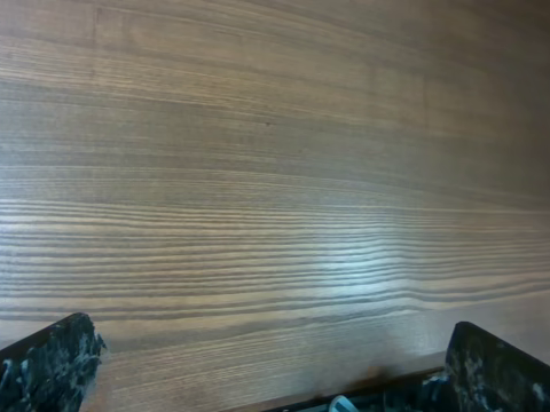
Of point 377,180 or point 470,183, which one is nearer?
point 377,180

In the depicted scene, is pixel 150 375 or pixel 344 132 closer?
pixel 150 375

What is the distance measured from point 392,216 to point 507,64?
43.1 centimetres

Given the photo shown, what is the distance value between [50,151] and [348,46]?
0.419 m

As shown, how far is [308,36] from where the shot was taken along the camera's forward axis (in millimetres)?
520

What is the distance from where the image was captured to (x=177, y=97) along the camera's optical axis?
43.0 centimetres

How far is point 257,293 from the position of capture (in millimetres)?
428

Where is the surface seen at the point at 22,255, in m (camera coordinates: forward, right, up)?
(0.345, -0.235, -0.046)

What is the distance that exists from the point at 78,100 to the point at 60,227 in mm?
134

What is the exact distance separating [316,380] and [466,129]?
1.534 feet

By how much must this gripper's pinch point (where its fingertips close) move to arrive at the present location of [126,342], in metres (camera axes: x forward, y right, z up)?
(0.271, -0.146, -0.102)

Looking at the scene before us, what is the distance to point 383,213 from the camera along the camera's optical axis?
0.518m

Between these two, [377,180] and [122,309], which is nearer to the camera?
[122,309]

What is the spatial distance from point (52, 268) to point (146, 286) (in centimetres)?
8.8

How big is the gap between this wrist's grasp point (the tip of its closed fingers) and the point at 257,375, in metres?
0.352

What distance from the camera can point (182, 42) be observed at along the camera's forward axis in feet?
1.457

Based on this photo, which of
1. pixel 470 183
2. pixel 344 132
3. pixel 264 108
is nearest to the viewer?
pixel 264 108

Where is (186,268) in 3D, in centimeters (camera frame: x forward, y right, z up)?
(40.1, -9.5, -6.7)

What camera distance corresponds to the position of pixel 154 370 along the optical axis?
372 millimetres

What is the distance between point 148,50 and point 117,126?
3.93 inches

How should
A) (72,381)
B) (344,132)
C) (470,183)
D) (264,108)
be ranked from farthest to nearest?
1. (470,183)
2. (344,132)
3. (264,108)
4. (72,381)

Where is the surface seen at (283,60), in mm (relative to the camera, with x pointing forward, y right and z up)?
(496, 12, 195)

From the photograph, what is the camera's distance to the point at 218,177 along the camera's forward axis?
432 millimetres

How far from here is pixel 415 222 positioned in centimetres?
53.9

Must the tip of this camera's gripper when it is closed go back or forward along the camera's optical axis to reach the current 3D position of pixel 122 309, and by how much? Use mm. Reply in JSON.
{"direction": "forward", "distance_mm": 275}

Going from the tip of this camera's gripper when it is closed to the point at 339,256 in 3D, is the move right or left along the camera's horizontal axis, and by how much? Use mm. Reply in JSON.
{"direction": "right", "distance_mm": 84}

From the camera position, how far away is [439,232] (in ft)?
1.818
